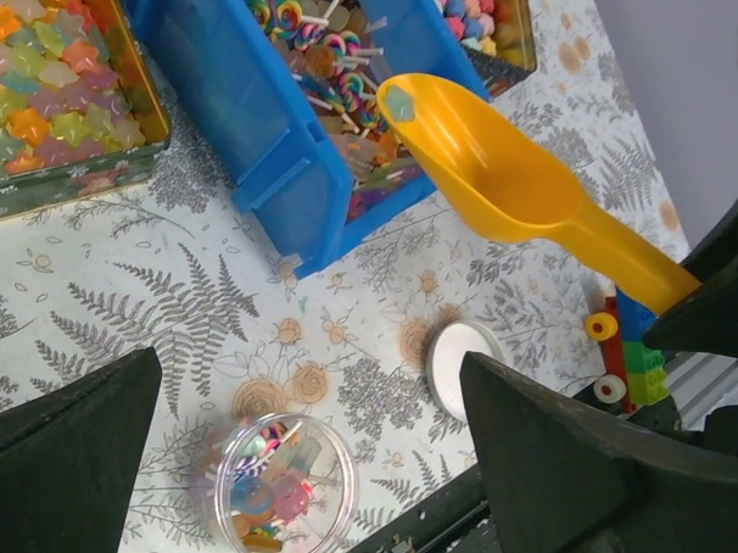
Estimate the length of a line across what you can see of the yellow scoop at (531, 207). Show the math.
Actual size ≈ 19.2 cm
Edges: (380, 88), (664, 311)
Size in the image = √((664 - 380)² + (311 - 88)²) = 361 px
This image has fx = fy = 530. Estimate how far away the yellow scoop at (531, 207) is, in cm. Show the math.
Depth = focal length × actual size / size in the image = 530 × 19.2 / 361 = 28.2 cm
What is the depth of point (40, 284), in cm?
29.7
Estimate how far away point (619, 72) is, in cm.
68.2
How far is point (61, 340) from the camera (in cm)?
29.6
